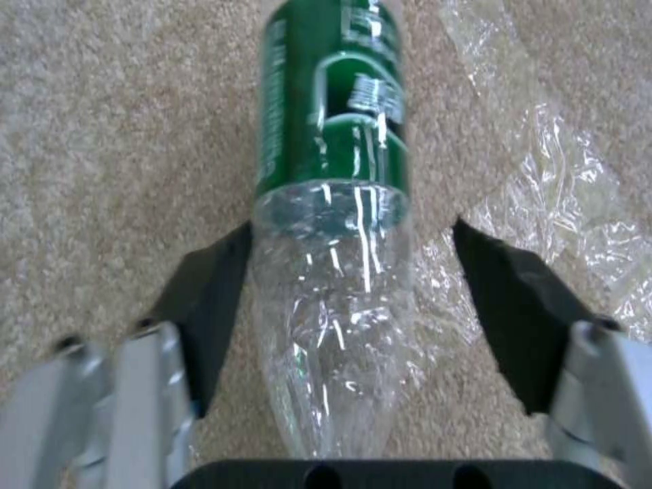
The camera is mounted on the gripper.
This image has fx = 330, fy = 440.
> Which of the two, the point at (427, 65) or the point at (373, 59), is further from the camera? Tell me briefly.
Looks like the point at (427, 65).
> Distance of the point at (172, 34) from the lens? Tell me briefly.
Estimated at 186 mm.
> Estimate the distance from the camera to the point at (286, 48). Tell me briefly.
Close to 118 mm.
> Please tell me the depth of the point at (438, 206) as seen from the camera. Tell me briefly.
It's 181 mm away.
